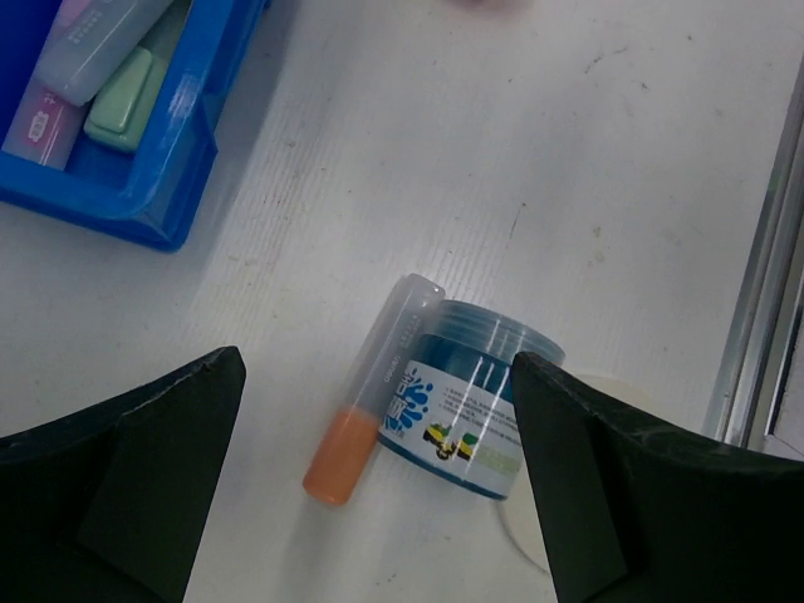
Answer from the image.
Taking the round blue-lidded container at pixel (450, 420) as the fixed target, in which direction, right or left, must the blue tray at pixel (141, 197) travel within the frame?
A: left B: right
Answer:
B
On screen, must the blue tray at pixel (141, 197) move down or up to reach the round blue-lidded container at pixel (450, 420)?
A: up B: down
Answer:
B
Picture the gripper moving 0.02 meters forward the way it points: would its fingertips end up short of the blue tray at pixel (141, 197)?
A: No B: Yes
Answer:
B
